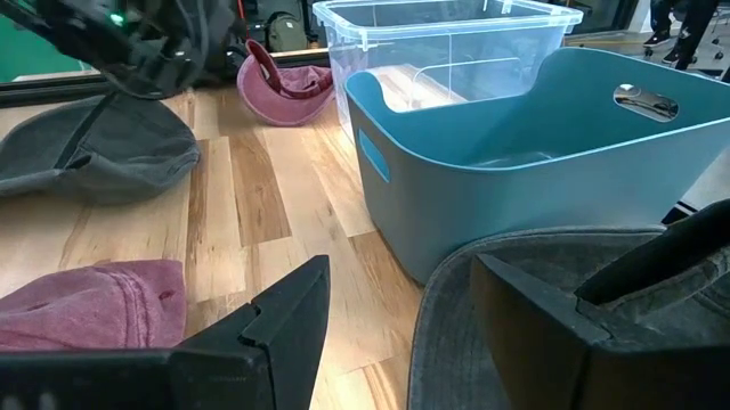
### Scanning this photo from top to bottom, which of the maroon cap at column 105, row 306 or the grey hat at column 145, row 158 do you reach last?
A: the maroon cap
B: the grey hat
A

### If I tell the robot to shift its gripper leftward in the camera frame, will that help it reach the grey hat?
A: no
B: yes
B

